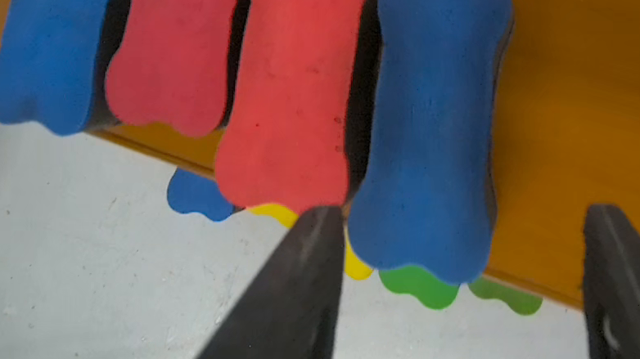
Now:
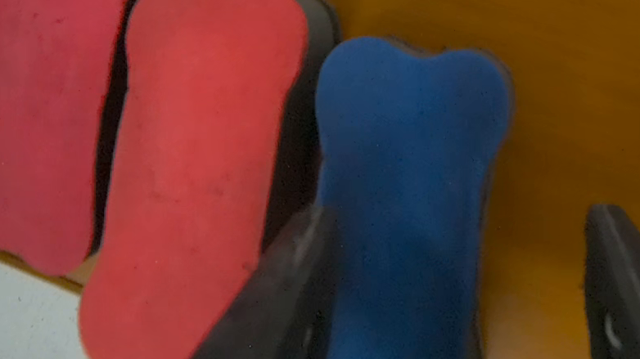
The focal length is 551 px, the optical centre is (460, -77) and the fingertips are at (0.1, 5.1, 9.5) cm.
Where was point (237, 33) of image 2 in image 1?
out of view
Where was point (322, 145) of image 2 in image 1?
[383, 36]
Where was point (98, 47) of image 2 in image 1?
out of view
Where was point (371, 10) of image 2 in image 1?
out of view
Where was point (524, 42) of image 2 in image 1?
out of view
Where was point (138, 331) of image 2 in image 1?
[259, 170]
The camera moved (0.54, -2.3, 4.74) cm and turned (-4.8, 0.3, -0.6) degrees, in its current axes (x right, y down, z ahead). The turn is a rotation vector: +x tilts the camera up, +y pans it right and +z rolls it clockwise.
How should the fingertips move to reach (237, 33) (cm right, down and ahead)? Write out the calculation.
Match in image 1: out of view, so can't triangulate
Estimated depth ≈ 10.8 cm
Right of the camera ≈ -4.4 cm
Down from the camera ≈ 2.0 cm
Offset = (right, down, depth) - fingertips = (-4.4, 2.0, 10.8) - (0.1, 5.1, 9.5) = (-4.5, -3.1, 1.3) cm
Would closing now pinch that exact spot? no
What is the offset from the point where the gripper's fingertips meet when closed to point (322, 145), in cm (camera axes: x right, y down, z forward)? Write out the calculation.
Match in image 1: (383, 36)
Lens distortion: small
With the camera's turn undone = (383, 36) rotated by (4.8, -0.3, 0.6) degrees = (380, -12)
Disparity in y = -12 - 145 = -157 px
Pixels from centre = -12 - (-77) = 65 px
Depth = (focal length * move down - pixels from centre * move ahead) / disparity = (551 * (-2.3) - 65 * 4.74) / (-157) = (-1267.3 - 308.1) / (-157) = -1575.4 / (-157) = 10.0 cm
Right of the camera ≈ -2.5 cm
Down from the camera ≈ 3.8 cm
Offset = (right, down, depth) - fingertips = (-2.5, 3.8, 10.0) - (0.1, 5.1, 9.5) = (-2.6, -1.3, 0.5) cm
Would closing now pinch that exact spot? maybe
